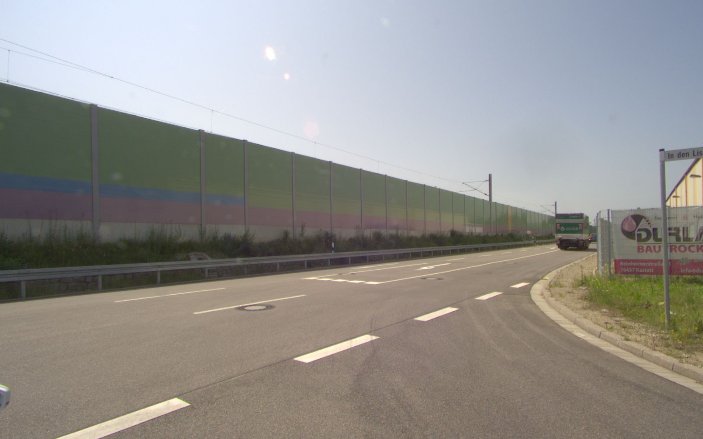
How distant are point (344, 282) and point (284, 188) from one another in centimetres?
1295

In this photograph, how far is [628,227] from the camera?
1088 cm

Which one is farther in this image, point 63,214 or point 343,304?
point 63,214

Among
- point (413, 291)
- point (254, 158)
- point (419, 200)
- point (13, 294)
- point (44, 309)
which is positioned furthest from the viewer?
point (419, 200)

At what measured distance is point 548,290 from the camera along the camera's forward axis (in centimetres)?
1059

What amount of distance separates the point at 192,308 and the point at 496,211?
58.1 metres

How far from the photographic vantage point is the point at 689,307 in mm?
6779

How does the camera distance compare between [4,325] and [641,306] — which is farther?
[641,306]

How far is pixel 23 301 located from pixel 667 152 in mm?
14224

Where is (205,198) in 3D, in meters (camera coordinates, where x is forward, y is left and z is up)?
(20.27, 7.38, 1.03)

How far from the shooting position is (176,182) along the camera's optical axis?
19103 mm

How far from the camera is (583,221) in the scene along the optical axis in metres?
38.9

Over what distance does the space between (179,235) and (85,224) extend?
3732 millimetres

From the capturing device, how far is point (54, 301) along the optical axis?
32.8 ft

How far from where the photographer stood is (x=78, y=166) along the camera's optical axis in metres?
15.9

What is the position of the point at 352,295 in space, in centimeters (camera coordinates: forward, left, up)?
(1005, -4, -187)

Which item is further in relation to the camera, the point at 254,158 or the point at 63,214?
the point at 254,158

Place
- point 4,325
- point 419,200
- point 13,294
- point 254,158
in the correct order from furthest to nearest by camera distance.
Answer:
point 419,200 > point 254,158 > point 13,294 > point 4,325

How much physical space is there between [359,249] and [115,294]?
19.2 meters

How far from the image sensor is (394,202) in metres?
35.6

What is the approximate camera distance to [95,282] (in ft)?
47.8

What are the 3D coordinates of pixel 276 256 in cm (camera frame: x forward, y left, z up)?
(1959, 370, -179)

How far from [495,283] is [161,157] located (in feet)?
50.7
